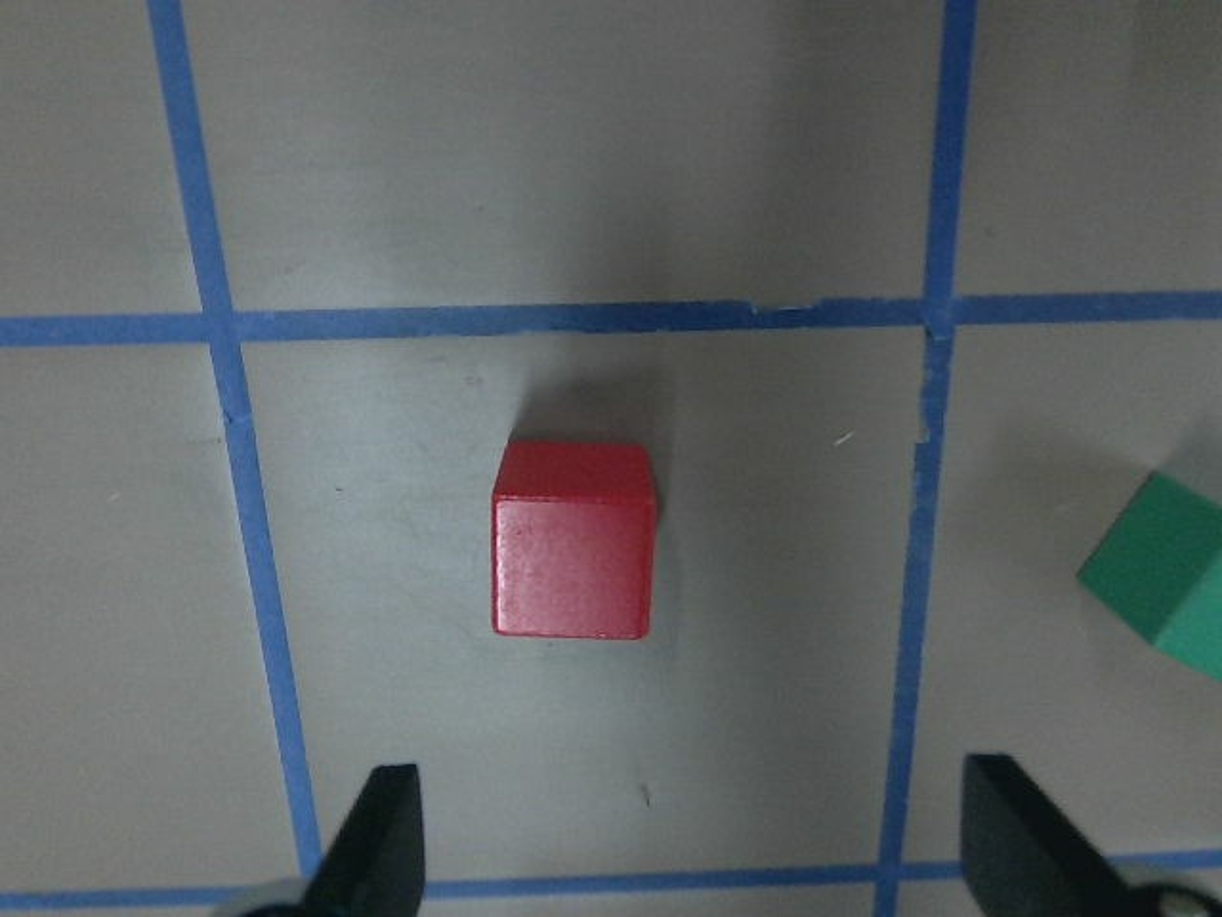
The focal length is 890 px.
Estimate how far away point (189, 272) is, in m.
0.28
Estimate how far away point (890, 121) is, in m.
0.27
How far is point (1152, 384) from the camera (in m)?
0.30
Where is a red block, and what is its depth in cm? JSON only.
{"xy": [575, 505], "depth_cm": 26.0}
